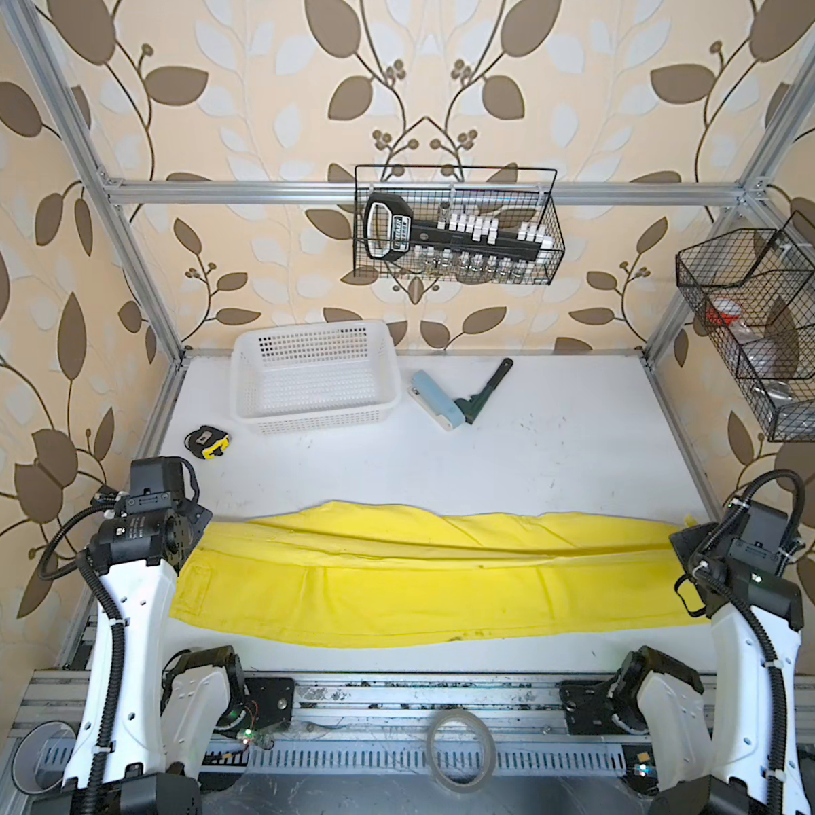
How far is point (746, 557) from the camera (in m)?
0.58
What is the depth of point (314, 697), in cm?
76.4
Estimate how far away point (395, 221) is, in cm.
85.0
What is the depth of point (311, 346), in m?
1.16
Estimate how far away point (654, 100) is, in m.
0.83
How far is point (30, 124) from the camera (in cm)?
79.4
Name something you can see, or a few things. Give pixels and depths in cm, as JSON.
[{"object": "white plastic basket", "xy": [333, 377], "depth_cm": 118.5}, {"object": "red item in wire basket", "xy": [712, 316], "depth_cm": 83.7}, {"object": "black socket set rail", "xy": [391, 226], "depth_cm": 86.0}, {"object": "green pipe wrench", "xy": [472, 405], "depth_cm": 111.2}, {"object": "clear tape roll", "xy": [490, 757], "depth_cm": 71.5}]
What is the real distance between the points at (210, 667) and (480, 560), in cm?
41.2
